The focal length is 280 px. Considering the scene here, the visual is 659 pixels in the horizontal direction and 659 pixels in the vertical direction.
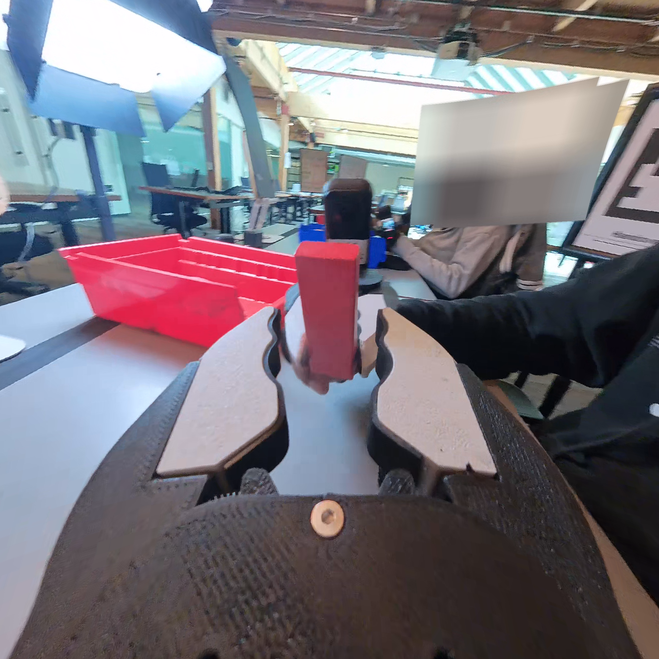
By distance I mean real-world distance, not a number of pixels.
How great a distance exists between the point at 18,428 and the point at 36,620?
0.31 meters

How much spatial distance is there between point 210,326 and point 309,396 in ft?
0.53

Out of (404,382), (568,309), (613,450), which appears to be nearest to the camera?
(404,382)

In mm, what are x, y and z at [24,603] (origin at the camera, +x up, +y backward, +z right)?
(-147, -149, -164)

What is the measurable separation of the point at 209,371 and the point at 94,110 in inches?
28.07

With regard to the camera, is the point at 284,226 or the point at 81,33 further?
the point at 284,226

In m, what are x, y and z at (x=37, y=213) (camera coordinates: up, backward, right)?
(0.615, -1.464, -1.544)

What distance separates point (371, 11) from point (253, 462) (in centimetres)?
564.8

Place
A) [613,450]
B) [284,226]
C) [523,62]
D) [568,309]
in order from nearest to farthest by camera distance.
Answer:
[613,450]
[568,309]
[284,226]
[523,62]

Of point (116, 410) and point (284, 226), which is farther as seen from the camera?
point (284, 226)

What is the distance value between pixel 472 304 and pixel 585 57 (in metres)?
5.73

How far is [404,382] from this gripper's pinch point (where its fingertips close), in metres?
0.07

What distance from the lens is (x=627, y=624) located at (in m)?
0.17

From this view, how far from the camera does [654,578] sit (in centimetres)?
18.4

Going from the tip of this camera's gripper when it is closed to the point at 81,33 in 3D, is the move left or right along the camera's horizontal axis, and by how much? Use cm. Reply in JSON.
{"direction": "left", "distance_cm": 33.5}

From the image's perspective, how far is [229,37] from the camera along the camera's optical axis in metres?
4.15

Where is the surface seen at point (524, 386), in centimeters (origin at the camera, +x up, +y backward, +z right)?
(-32.0, -155.9, 110.2)

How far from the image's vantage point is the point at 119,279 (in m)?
0.37

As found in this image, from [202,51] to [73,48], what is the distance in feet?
0.69

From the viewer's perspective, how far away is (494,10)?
347.2 centimetres

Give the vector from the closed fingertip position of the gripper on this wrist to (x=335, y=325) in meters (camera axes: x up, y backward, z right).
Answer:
(-0.007, -0.009, 0.004)

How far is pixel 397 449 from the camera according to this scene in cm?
6.8

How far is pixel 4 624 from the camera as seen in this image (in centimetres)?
14.1

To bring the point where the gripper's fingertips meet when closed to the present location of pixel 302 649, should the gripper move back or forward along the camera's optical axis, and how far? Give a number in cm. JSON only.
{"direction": "back", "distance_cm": 10.7}

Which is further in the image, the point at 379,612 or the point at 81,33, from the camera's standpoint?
the point at 81,33

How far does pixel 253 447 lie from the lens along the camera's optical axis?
0.07 m

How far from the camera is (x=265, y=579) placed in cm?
4.3
